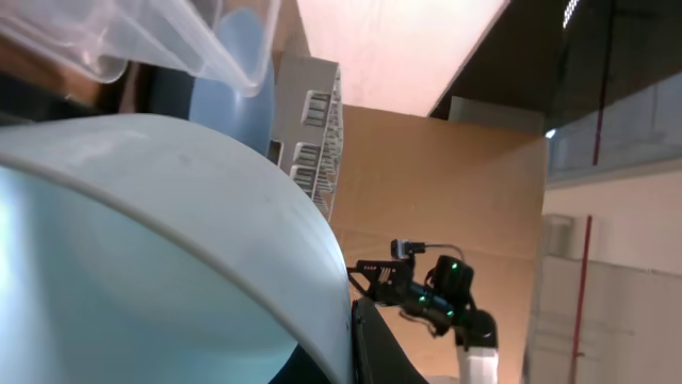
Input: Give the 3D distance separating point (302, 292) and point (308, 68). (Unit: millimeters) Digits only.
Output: 587
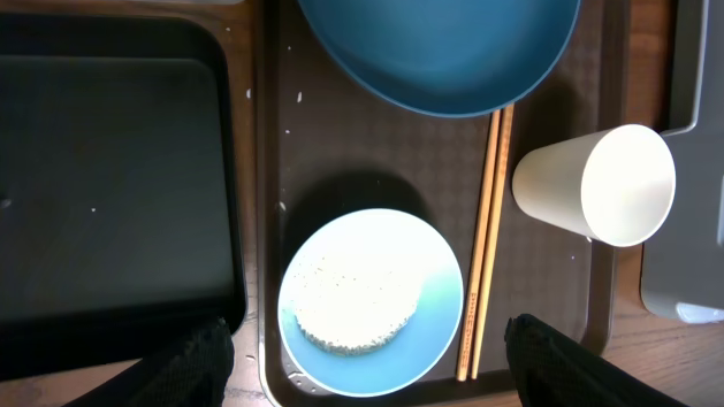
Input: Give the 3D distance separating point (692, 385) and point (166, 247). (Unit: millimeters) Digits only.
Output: 508
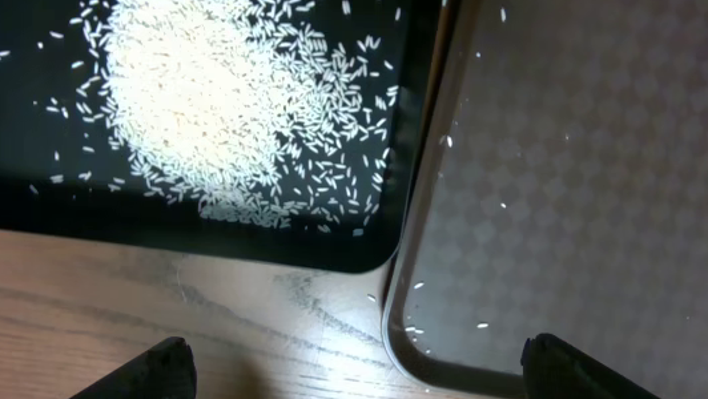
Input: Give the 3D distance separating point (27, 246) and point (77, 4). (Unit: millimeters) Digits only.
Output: 148
